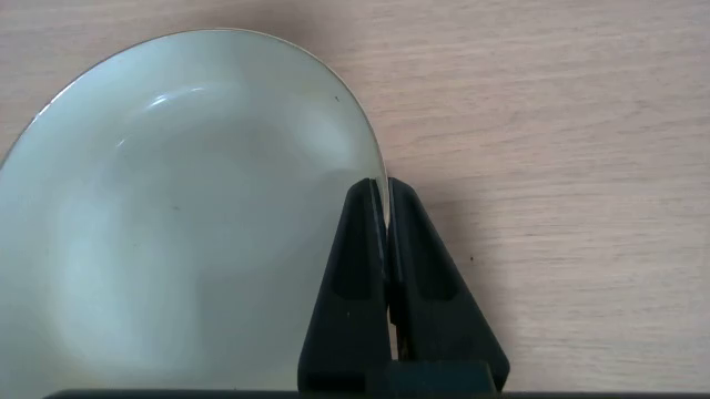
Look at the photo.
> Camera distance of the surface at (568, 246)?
0.121 m.
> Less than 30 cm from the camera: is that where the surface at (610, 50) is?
yes
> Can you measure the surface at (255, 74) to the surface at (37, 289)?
Approximately 0.123 m.
